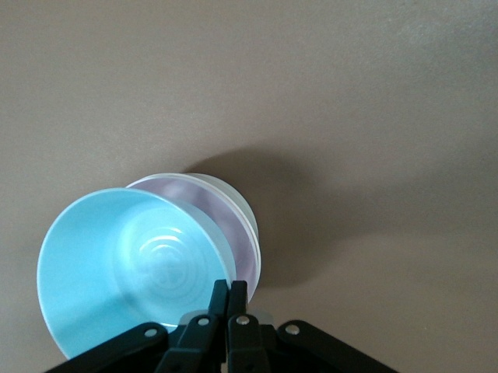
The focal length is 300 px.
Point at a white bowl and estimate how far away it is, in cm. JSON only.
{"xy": [241, 204], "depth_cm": 22.0}
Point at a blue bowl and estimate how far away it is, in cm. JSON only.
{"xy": [131, 272], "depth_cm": 20.4}
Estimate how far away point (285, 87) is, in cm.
20.6
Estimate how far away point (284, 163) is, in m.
0.220
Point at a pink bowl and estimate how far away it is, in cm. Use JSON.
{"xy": [233, 226], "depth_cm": 22.0}
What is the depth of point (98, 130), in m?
0.243
